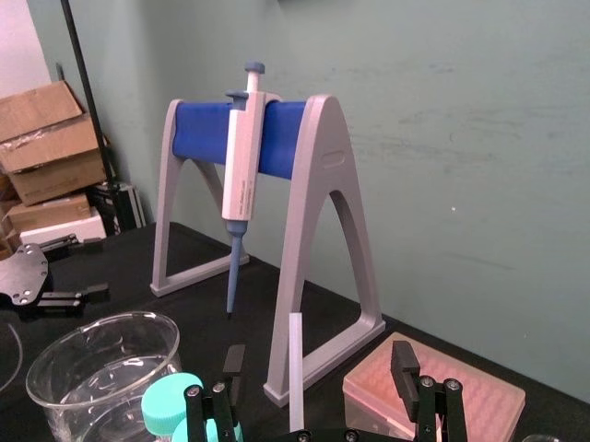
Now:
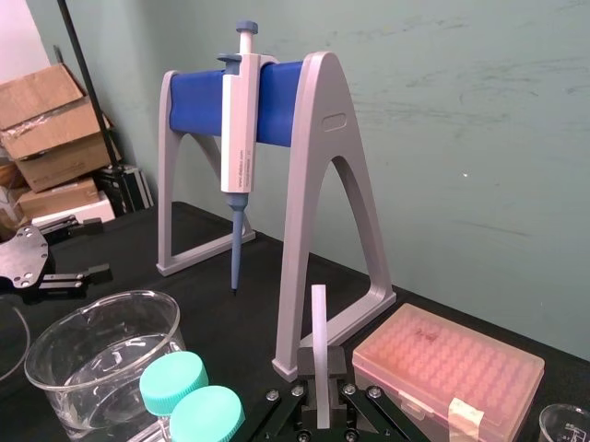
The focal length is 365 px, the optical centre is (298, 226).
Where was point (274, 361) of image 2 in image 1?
[265, 385]
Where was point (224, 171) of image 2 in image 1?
[226, 199]
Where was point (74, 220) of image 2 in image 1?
[74, 239]
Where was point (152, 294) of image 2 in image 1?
[153, 315]
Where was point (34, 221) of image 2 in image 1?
[23, 234]
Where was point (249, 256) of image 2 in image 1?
[243, 280]
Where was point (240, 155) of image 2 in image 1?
[242, 184]
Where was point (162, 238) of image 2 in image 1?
[158, 259]
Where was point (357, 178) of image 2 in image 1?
[352, 210]
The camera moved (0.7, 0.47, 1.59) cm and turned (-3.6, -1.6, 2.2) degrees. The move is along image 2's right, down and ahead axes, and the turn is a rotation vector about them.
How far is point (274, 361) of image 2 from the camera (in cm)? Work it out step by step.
In image 1: (265, 385)
Lens distortion: small
Without the rotation = (265, 385) rotated by (3.6, 1.6, -2.2) degrees = (281, 359)
Parallax in x = 281 - 274 = 7 px, too small to triangulate
Depth by eye ≈ 34.7 cm
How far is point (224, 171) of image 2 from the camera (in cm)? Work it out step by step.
In image 1: (226, 199)
Lens distortion: small
Without the rotation = (226, 199) rotated by (3.6, 1.6, -2.2) degrees = (235, 179)
Parallax in x = 235 - 224 = 11 px
Pixels from centre = 235 - 298 = -63 px
Depth = (focal length * move right - pixels from centre * move ahead) / parallax = (365 * 0.7 - (-63) * 1.59) / 11 = (255.5 - (-100.17)) / 11 = 355.67 / 11 = 32.3 cm
